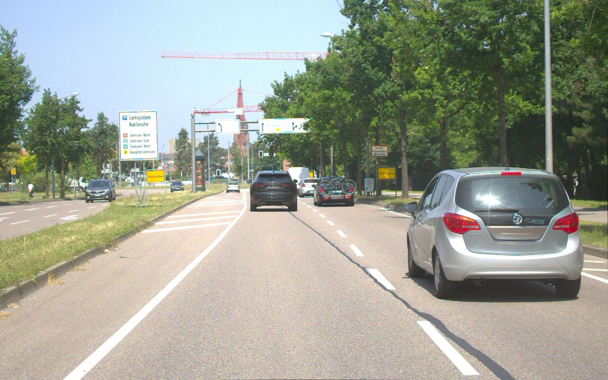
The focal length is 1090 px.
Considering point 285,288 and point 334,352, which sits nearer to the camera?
point 334,352

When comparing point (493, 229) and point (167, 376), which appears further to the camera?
point (493, 229)

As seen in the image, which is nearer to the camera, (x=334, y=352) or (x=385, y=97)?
(x=334, y=352)

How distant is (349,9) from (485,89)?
1891cm

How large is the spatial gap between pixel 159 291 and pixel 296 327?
3.54 metres

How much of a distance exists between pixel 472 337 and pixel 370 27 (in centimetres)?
4579

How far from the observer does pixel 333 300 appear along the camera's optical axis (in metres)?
12.9

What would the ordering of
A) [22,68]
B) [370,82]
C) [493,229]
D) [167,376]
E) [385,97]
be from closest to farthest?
1. [167,376]
2. [493,229]
3. [370,82]
4. [385,97]
5. [22,68]

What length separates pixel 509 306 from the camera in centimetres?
1235

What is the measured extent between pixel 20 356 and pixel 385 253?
482 inches

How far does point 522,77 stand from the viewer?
106ft

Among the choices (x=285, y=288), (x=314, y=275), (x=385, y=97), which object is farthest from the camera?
(x=385, y=97)

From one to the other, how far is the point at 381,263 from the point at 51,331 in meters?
8.50

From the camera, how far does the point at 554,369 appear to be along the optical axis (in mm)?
8441

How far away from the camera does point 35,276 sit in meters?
13.9

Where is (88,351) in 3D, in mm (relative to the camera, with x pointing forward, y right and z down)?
(9205, -1808, 1394)

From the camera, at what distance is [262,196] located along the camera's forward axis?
4278 cm

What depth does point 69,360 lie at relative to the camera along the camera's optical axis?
881cm

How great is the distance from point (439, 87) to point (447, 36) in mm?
8792

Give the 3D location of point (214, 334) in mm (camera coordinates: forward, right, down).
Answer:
(10088, -816, 1371)

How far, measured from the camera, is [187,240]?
78.6 ft

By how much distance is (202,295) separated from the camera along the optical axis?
13.7 metres

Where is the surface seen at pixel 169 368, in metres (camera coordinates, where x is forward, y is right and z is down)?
(8.45, -1.03, 1.41)
